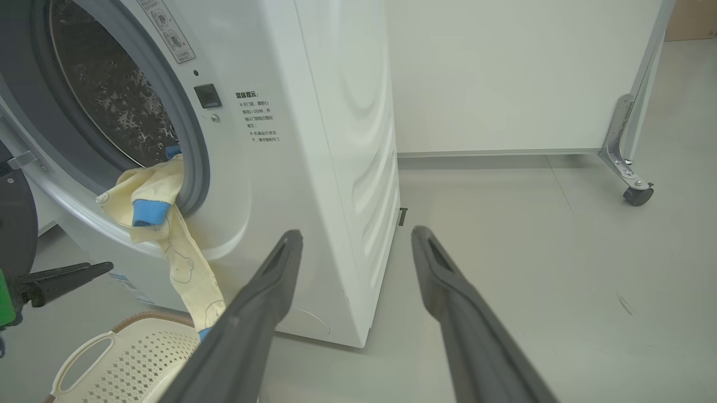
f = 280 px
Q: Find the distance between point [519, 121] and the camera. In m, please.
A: 0.76
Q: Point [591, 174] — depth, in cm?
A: 77
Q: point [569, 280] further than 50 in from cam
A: No
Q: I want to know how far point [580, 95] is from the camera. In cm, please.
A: 69
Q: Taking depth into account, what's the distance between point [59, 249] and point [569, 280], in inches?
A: 59
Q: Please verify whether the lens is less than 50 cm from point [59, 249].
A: No
